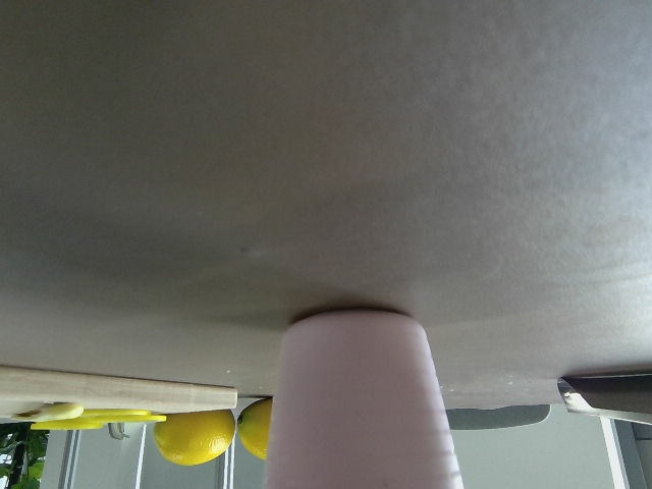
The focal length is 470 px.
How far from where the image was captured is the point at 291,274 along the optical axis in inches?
5.30

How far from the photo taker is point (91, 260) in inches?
4.73

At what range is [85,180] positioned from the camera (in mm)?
84

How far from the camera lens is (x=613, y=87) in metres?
0.064

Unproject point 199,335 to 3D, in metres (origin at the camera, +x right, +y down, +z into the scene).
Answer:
(-0.057, 0.041, 0.209)

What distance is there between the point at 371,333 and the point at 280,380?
3.6 centimetres

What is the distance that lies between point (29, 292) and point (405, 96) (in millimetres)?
134

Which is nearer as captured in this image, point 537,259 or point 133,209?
point 133,209

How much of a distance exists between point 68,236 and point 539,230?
0.108 meters

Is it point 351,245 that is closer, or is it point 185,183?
point 185,183

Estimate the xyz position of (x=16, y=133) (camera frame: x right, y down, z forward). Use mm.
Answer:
(-47, -16, 71)

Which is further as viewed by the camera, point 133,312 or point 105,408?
point 105,408

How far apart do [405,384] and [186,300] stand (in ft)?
0.251

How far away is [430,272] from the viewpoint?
136 millimetres

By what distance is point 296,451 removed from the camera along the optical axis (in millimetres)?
141

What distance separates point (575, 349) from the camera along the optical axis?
0.879 feet

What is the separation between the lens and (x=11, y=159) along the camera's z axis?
7.7 centimetres

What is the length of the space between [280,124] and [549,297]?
13.1 cm

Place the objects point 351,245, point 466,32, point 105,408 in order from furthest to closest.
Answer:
1. point 105,408
2. point 351,245
3. point 466,32

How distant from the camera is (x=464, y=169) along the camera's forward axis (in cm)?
8.3

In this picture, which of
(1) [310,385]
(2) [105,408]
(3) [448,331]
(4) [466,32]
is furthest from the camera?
(2) [105,408]

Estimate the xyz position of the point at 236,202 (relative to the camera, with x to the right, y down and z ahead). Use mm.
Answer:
(-18, -8, 93)

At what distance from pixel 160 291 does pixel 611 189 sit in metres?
0.123
